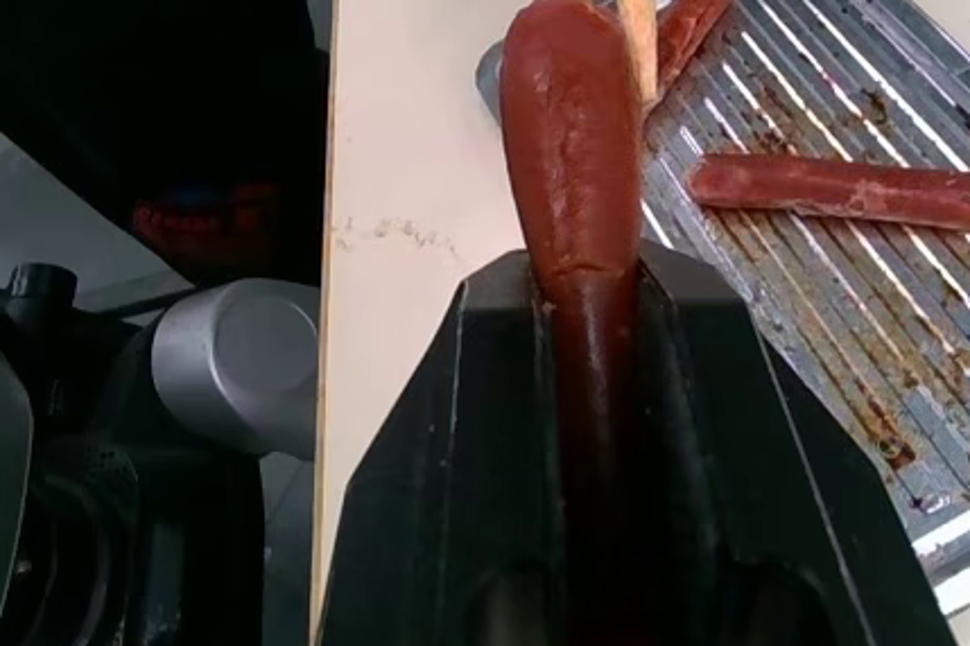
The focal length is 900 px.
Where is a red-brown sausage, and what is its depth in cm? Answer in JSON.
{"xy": [745, 181], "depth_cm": 26.2}
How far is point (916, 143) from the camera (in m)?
0.267
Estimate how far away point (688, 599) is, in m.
0.062
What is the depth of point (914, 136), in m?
0.268
